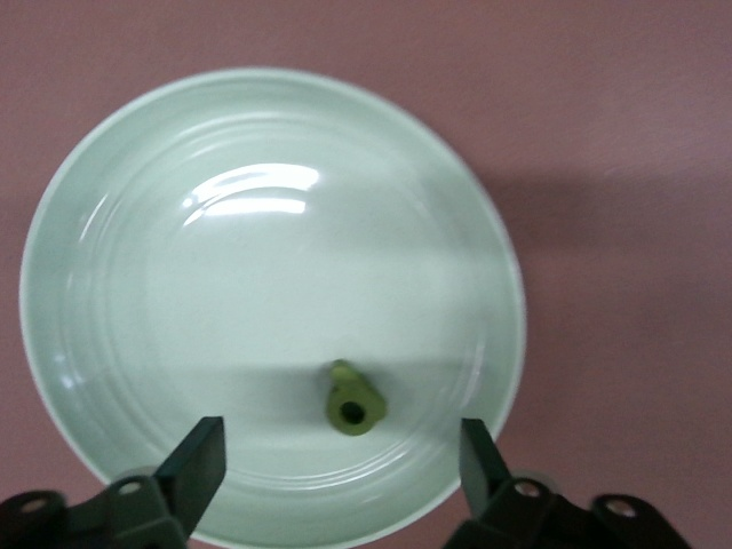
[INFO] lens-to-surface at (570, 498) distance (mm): 212
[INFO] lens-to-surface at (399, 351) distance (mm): 197
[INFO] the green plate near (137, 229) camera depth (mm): 188
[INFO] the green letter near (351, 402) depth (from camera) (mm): 199
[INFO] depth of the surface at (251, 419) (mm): 207
